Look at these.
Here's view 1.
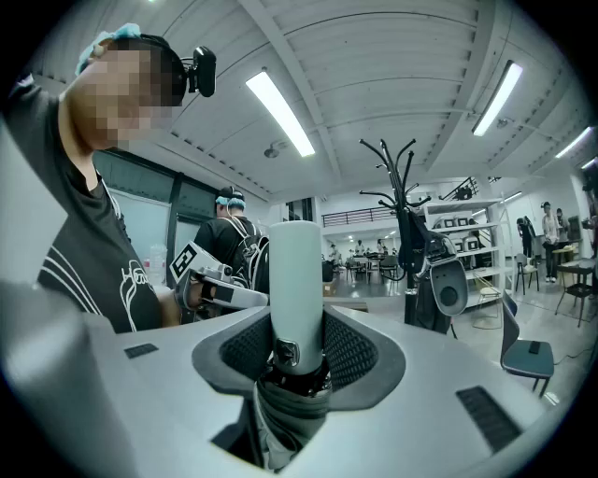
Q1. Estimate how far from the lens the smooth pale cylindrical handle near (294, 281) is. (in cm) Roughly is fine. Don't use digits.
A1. Eight centimetres

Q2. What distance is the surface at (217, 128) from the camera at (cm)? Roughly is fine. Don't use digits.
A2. One hundred forty-seven centimetres

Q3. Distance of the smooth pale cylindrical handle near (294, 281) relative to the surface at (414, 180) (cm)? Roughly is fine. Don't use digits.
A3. Three hundred sixty-one centimetres

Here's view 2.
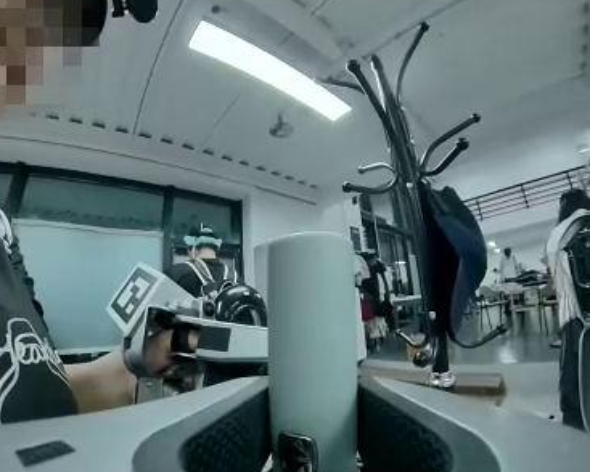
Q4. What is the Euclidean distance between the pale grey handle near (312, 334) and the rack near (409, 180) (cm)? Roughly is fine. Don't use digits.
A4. Forty-four centimetres

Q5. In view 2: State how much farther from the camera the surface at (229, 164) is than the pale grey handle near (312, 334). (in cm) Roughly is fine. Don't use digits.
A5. Two hundred eighty-three centimetres

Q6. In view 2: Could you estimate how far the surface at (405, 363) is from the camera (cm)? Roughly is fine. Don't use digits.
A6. Two hundred forty-nine centimetres

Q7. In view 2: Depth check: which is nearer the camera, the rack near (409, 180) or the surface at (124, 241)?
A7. The rack near (409, 180)

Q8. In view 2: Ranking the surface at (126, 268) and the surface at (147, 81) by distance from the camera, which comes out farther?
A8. The surface at (126, 268)

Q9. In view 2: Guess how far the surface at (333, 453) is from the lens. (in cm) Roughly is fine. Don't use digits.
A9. Seven centimetres

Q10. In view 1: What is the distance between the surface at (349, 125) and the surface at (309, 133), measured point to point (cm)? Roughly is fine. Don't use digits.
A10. Fifty-seven centimetres

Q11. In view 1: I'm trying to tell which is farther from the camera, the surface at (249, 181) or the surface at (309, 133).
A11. The surface at (249, 181)

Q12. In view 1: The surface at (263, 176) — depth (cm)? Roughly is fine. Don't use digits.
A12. Two hundred eighty-three centimetres

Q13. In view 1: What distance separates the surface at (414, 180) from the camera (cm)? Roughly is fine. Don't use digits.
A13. Two hundred thirty-eight centimetres

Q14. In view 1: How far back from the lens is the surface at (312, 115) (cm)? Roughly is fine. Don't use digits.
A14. One hundred thirty centimetres

